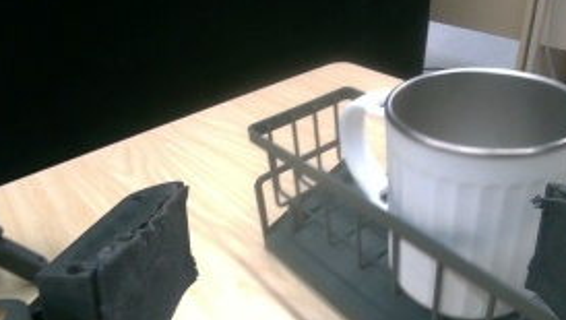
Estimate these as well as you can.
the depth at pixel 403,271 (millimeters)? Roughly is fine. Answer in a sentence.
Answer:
The camera sees pixel 403,271 at a depth of 223 mm.
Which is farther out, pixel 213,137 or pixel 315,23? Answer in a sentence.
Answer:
Between pixel 315,23 and pixel 213,137, the one that lies farther from the camera is pixel 315,23.
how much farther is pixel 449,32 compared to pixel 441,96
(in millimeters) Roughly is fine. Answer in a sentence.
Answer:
Relative to the camera, pixel 449,32 is deeper than pixel 441,96 by 2468 mm.
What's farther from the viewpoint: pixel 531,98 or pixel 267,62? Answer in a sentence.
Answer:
Seen from the camera, of pixel 531,98 and pixel 267,62 the further one is pixel 267,62.
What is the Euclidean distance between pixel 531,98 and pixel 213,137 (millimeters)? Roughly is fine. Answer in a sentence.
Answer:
Pixel 531,98 and pixel 213,137 are 360 mm apart.
